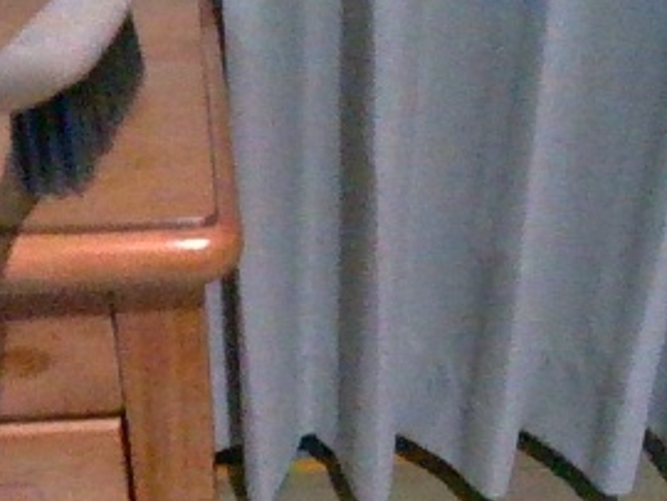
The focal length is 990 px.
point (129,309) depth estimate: 0.400 metres
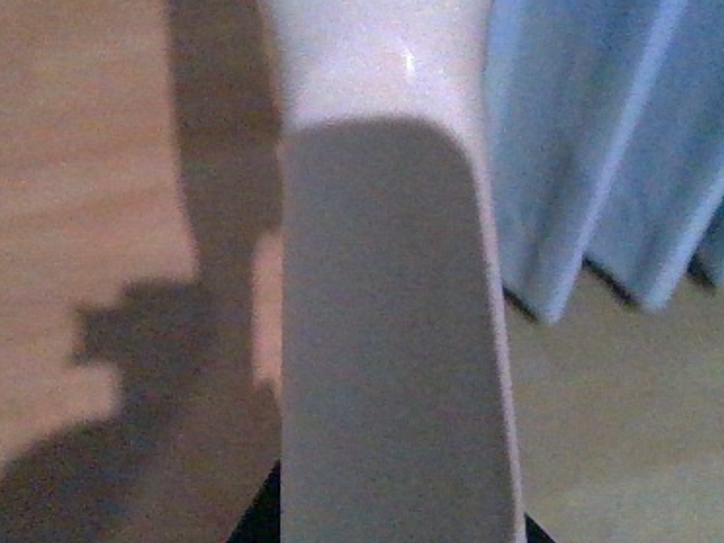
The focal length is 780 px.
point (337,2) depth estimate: 0.093 metres
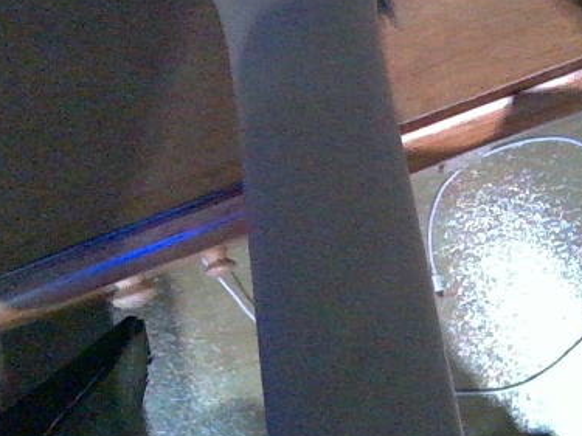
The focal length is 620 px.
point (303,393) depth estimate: 0.088 metres
